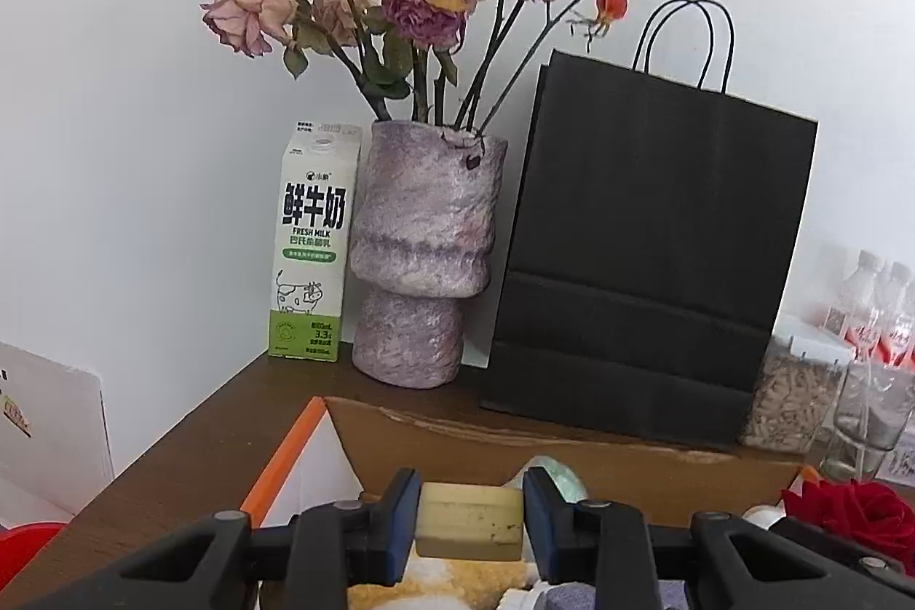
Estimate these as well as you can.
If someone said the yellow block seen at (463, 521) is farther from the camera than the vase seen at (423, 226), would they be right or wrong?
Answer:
Wrong.
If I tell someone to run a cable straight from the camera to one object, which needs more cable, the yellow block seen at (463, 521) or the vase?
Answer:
The vase.
